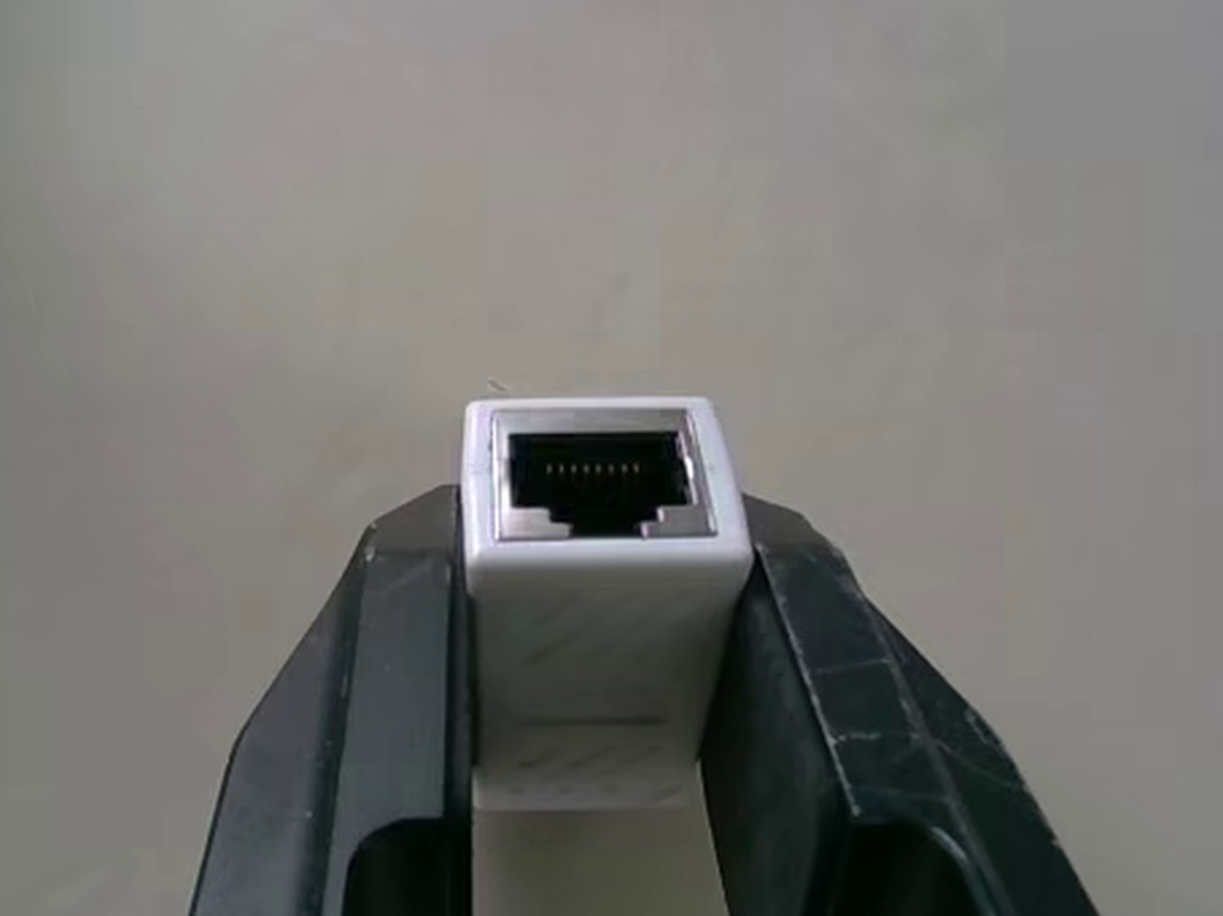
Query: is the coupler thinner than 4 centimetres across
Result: Yes.
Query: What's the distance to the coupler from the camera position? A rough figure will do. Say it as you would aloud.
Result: Eight centimetres.
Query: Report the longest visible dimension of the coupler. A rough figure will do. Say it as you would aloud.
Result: Four centimetres.
